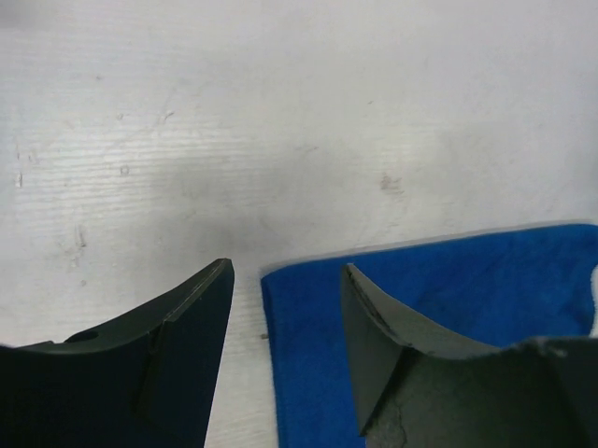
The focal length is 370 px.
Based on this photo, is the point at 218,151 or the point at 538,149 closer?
the point at 218,151

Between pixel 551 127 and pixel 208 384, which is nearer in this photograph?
pixel 208 384

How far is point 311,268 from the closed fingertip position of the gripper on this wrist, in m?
0.095

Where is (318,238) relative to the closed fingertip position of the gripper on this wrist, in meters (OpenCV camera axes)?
(0.019, -0.010, 0.094)

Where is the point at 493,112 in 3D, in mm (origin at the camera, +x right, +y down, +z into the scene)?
(147, -87, 272)

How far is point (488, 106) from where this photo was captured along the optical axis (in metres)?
0.270

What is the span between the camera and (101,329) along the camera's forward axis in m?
0.080

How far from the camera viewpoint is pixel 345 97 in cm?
23.7

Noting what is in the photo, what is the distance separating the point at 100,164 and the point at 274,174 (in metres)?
0.098

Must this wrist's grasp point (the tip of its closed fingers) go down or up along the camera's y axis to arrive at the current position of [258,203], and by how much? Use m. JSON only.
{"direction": "up", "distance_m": 0.032}

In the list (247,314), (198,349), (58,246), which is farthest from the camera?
(247,314)

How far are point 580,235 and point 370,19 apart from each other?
0.822 feet

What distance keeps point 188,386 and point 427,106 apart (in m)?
0.236

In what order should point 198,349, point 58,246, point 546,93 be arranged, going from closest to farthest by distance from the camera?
point 198,349 → point 58,246 → point 546,93

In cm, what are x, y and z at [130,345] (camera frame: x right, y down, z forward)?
(-3.0, 2.1, 6.5)

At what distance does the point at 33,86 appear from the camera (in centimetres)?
18.8

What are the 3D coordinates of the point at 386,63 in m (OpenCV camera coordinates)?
(0.059, -0.110, 0.243)

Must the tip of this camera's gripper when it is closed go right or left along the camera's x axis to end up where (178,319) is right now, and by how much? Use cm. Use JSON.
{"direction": "left", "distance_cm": 2.3}

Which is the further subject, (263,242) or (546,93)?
(546,93)

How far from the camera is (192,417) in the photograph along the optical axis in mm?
99

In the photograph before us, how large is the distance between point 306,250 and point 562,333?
251mm

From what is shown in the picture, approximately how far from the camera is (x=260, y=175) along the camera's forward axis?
0.227m

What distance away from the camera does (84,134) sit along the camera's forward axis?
197mm

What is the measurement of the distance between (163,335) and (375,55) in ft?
0.744

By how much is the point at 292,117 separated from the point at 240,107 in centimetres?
3.3

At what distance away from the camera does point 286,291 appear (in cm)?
23.9

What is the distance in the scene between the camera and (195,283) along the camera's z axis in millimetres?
115
